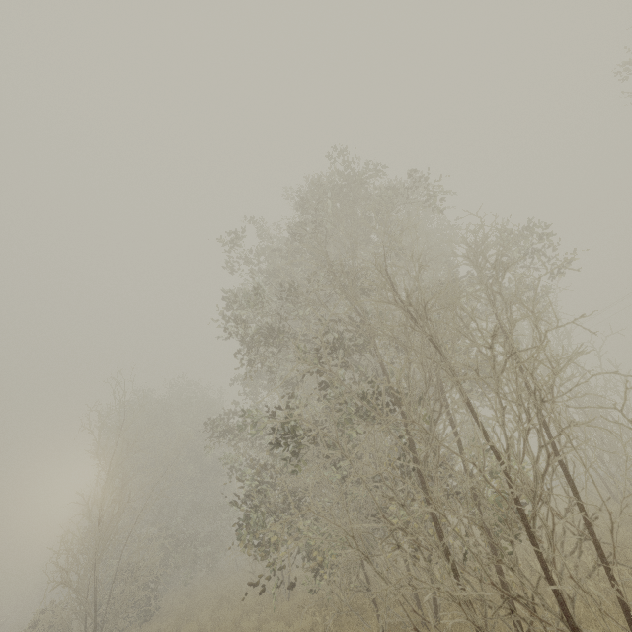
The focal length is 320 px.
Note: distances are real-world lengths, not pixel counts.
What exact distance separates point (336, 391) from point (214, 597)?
18428mm

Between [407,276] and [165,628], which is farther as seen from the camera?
[165,628]

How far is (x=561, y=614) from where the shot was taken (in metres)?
3.74

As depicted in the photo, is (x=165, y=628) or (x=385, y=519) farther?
(x=165, y=628)

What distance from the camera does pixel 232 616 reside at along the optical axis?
12.9 metres

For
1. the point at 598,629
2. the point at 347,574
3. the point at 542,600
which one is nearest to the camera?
the point at 542,600

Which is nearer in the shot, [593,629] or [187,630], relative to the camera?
[593,629]

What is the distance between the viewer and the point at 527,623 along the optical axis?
12.8ft

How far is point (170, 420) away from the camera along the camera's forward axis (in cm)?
2794

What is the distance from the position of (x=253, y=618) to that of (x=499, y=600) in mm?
9347

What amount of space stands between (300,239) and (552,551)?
945 cm

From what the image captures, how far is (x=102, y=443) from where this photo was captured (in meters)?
26.4

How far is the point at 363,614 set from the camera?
9273 millimetres

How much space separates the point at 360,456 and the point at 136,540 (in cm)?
2137

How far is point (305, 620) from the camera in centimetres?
992

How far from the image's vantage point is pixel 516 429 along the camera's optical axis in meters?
4.30

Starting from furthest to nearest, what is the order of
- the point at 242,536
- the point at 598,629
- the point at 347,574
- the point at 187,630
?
the point at 187,630, the point at 242,536, the point at 347,574, the point at 598,629

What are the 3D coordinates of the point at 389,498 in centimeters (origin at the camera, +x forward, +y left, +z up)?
(583, -136, -336)

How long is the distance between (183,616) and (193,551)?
8413 millimetres

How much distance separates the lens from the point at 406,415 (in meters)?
7.23
